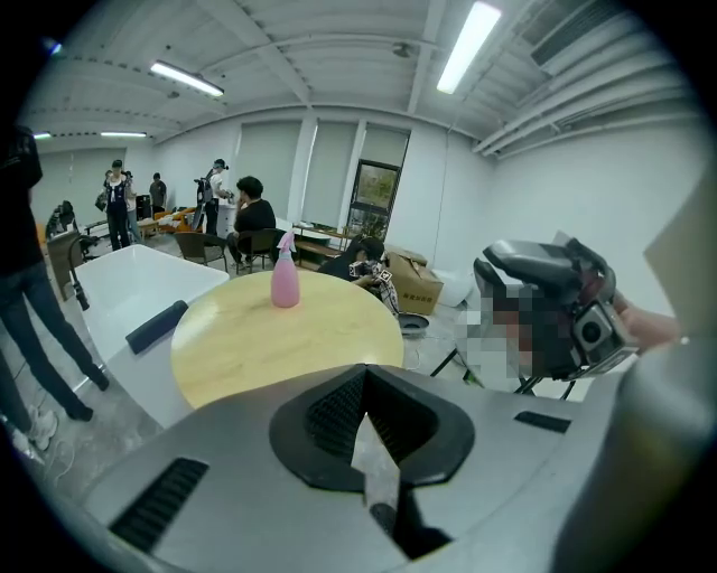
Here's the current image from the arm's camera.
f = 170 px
Question: Roughly how far is pixel (x=392, y=155) from pixel (x=332, y=332) in the actual scene? No need to be exact.
Answer: 3.1 m

Question: what depth is the tabletop near (x=292, y=343) at
No need to be exact.
Answer: 0.3 m

Question: distance from camera to pixel (x=309, y=207)? No need to be exact.
Answer: 2.8 m

